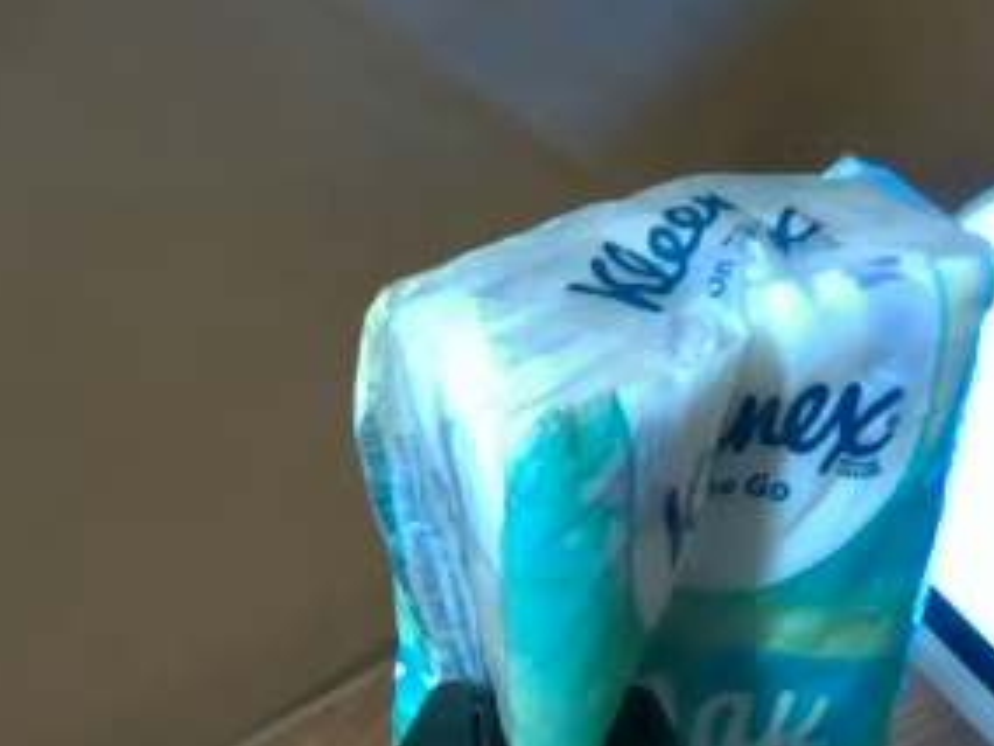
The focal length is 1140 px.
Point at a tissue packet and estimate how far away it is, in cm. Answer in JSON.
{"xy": [659, 387], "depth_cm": 7.6}
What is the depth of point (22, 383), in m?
0.251
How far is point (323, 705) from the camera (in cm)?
41.8
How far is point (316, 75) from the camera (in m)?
0.205
